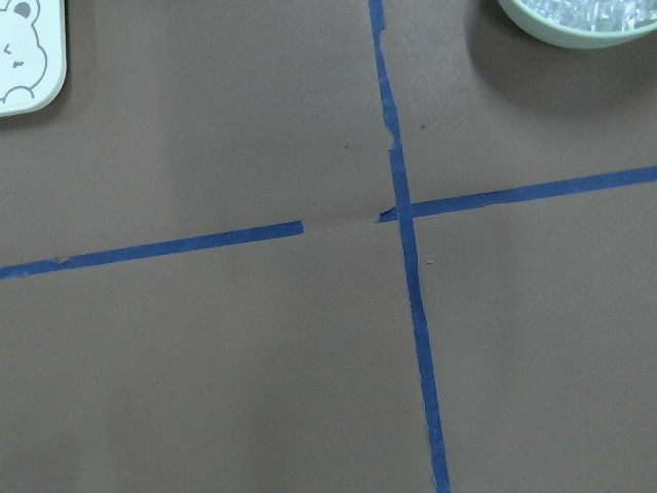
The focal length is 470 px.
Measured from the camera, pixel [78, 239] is 14.4 inches away.
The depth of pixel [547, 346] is 12.3 inches.
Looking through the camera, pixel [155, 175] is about 14.1 inches away.
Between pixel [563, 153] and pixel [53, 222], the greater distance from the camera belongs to pixel [53, 222].
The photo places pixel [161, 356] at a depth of 13.8 inches.
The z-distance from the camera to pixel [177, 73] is 14.2 inches.
